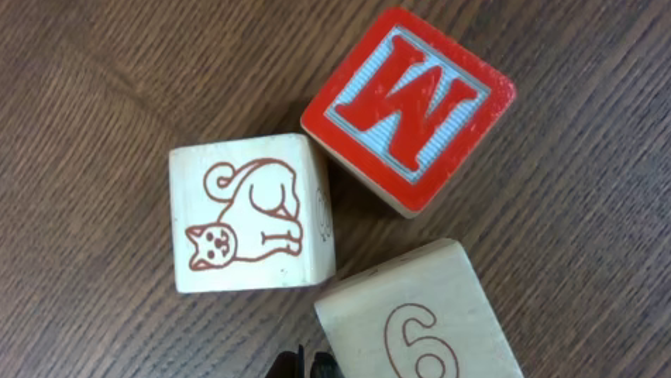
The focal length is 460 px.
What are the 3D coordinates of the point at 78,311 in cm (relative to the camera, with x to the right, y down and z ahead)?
(-7.4, 3.5, 12.6)

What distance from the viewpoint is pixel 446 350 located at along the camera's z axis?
0.084 meters

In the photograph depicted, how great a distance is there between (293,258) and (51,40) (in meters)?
0.109

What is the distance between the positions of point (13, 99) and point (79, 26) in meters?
0.031

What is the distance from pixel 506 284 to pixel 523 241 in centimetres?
1.1

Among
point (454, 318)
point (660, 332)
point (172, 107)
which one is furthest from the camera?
point (172, 107)

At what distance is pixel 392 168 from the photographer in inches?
3.48

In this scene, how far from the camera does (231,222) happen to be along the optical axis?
0.091 metres

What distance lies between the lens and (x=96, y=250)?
0.127 metres

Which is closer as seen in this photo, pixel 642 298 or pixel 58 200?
pixel 642 298

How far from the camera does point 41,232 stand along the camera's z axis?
0.425 feet

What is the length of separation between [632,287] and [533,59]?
58 mm

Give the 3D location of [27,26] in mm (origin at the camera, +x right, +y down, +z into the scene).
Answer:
(-96, -51, 137)

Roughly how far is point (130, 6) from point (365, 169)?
94 mm

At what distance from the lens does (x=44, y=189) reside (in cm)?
13.1

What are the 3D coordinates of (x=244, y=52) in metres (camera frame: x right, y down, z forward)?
(-0.025, -0.038, 0.126)

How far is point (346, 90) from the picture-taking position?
0.091m

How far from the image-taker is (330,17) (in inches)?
4.88

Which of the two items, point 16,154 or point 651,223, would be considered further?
point 16,154

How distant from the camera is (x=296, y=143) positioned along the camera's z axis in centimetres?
9.1

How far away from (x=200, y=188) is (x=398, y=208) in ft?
0.134

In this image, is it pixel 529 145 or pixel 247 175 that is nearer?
pixel 247 175

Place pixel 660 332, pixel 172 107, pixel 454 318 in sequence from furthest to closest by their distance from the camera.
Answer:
pixel 172 107, pixel 660 332, pixel 454 318
